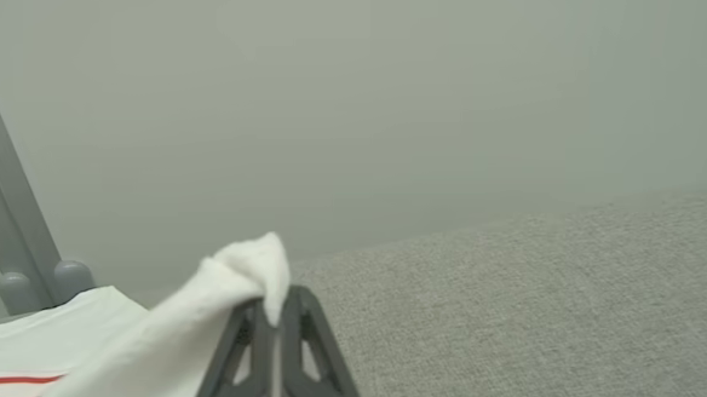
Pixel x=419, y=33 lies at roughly 58.4cm from the camera.
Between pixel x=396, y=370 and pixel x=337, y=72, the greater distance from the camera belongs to pixel x=337, y=72.
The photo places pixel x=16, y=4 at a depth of 49.9cm.
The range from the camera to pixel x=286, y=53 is 56.7cm.
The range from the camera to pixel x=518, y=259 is 33.3cm.
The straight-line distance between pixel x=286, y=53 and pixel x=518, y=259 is 32.4cm.
